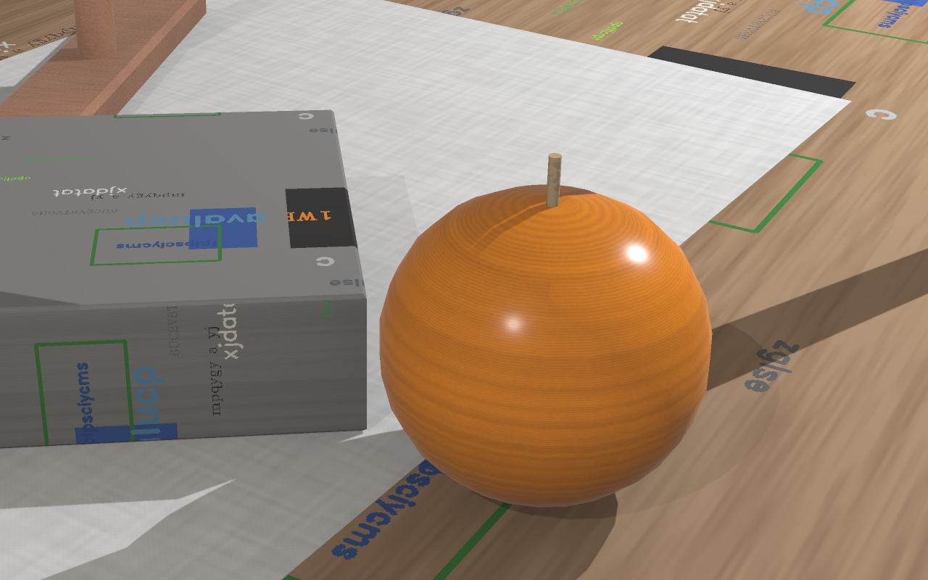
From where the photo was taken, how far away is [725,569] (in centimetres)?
30.7

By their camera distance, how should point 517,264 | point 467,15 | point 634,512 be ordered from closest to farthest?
point 517,264 < point 634,512 < point 467,15

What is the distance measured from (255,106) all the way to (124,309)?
205mm

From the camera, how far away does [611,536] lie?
0.316 metres

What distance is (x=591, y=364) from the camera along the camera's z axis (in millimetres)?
289

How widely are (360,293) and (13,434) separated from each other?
0.079 meters

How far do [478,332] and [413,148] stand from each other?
208 mm

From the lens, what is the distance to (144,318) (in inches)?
12.88

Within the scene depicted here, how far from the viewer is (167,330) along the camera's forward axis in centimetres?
32.9

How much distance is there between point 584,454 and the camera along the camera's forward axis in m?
0.295

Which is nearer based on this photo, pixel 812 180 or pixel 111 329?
pixel 111 329

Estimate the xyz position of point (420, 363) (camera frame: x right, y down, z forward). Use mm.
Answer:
(-8, 14, 299)

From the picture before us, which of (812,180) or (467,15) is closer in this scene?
(812,180)

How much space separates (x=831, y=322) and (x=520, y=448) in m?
0.134

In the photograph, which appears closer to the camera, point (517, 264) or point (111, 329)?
point (517, 264)

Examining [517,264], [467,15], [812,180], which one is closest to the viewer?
[517,264]

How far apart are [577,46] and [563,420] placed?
1.037ft

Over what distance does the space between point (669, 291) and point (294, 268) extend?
8.6cm

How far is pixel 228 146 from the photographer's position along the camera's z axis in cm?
40.2

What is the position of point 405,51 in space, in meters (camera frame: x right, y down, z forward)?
(-0.021, -0.086, 0.575)

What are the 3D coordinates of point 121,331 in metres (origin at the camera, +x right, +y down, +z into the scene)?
(-0.070, 0.009, 0.328)

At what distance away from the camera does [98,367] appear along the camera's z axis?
1.086 feet

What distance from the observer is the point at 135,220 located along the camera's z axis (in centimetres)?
36.1
